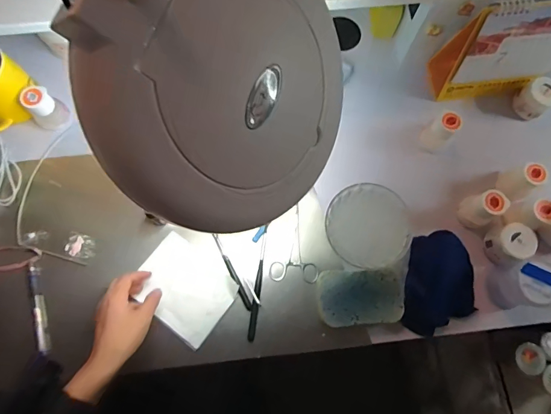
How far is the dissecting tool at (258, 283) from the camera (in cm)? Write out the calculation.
Edges: (266, 225), (250, 342)
Actual span parallel to the image plane ≈ 17.3 cm
Span in pixels = √((266 − 250)² + (342 − 225)²) = 118 px
Focal length ≈ 380 px
Depth = focal length × actual span ÷ span in pixels = 380 × 17.3 ÷ 118 = 55.7 cm
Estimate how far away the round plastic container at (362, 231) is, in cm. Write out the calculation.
Edges: (324, 225), (410, 225)
Actual span parallel to the image plane ≈ 12.6 cm
Span in pixels = 410 − 324 = 86 px
Depth = focal length × actual span ÷ span in pixels = 380 × 12.6 ÷ 86 = 55.7 cm
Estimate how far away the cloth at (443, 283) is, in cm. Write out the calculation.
Edges: (432, 232), (432, 335)
Actual span parallel to the image plane ≈ 15.1 cm
Span in pixels = 335 − 232 = 103 px
Depth = focal length × actual span ÷ span in pixels = 380 × 15.1 ÷ 103 = 55.7 cm
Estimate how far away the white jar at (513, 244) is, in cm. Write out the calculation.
Edges: (483, 244), (538, 244)
Actual span parallel to the image plane ≈ 7.9 cm
Span in pixels = 538 − 483 = 55 px
Depth = focal length × actual span ÷ span in pixels = 380 × 7.9 ÷ 55 = 54.6 cm
